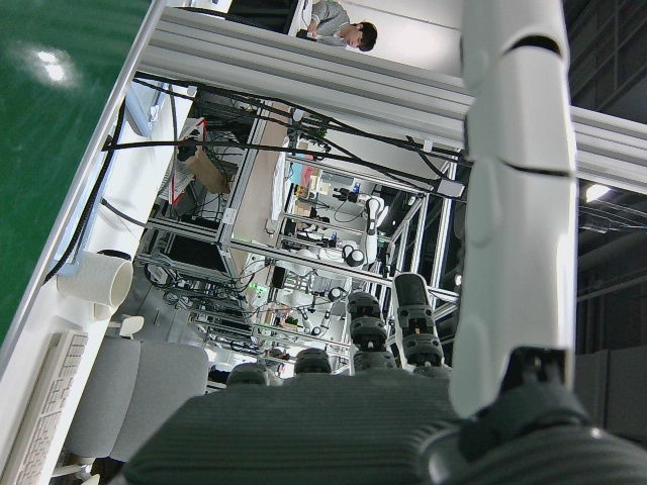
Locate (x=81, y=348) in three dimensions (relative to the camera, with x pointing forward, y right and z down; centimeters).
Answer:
(89.0, -46.3, 19.4)

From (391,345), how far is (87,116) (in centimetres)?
21.0

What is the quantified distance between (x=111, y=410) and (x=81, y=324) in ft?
2.801

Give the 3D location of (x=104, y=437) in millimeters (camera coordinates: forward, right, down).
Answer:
(1605, -756, 657)

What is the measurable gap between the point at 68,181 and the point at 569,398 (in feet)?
0.817

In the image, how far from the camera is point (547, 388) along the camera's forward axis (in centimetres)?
6.6

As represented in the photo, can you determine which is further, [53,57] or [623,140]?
[623,140]

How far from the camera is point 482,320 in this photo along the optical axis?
74mm

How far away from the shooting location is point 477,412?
72mm

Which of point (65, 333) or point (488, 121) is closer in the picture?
point (488, 121)

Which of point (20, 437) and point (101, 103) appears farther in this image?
point (20, 437)

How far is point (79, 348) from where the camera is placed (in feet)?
2.878

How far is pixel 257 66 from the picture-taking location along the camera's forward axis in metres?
0.437

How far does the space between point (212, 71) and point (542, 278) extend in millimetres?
425

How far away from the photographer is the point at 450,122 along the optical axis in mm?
448

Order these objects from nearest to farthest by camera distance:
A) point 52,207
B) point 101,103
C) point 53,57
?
point 53,57, point 52,207, point 101,103

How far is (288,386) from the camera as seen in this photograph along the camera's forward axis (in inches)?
3.46

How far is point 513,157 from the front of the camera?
0.072 m

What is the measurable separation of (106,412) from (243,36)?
5.017 ft

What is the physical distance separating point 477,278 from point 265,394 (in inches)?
1.67

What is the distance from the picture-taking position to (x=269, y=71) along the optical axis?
0.438 meters

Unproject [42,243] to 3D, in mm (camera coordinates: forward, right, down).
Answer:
(231, -139, -1)

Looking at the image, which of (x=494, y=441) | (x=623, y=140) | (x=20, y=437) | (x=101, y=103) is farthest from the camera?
(x=20, y=437)
